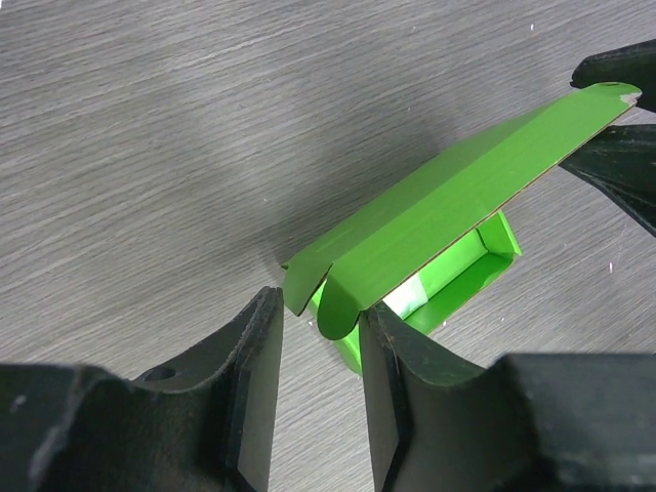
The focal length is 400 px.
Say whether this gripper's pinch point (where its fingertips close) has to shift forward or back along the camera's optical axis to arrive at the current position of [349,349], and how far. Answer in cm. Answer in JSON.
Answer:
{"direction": "forward", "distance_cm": 7.9}

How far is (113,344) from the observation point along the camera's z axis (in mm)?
208

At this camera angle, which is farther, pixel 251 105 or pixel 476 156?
pixel 251 105

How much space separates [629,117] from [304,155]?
0.266 m

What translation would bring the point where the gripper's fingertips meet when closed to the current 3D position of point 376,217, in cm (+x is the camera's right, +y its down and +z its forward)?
(2.3, -3.1, 1.7)

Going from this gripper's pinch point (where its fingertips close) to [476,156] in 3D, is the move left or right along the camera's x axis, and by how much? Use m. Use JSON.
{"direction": "right", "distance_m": 0.060}

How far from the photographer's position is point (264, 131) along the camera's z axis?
0.731 ft

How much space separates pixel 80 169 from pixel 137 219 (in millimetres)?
35

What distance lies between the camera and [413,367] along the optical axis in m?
0.073

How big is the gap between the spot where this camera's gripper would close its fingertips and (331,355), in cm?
11.1

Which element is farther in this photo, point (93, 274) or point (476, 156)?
point (93, 274)

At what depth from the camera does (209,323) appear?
0.223 m

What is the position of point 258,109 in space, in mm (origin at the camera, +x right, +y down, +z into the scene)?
(-38, -76, 220)

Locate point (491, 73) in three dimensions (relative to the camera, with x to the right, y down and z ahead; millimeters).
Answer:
(109, -117, 267)

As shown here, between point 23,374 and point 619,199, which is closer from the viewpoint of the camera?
point 23,374

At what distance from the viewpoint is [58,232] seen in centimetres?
19.5

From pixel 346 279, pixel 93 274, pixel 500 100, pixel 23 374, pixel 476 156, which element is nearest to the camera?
pixel 23 374

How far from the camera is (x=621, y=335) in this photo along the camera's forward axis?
332 mm

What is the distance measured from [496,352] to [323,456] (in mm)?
142

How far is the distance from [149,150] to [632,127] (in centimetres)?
21.1

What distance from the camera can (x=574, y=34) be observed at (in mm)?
287

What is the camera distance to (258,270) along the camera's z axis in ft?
0.752

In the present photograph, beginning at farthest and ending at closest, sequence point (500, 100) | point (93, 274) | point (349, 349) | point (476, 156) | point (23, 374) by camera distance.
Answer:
point (500, 100), point (349, 349), point (93, 274), point (476, 156), point (23, 374)

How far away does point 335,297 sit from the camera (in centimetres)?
12.9

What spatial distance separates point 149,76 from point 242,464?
0.195 m

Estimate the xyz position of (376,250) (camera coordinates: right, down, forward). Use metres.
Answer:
(0.016, 0.001, 0.131)

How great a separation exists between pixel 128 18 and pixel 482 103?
213mm
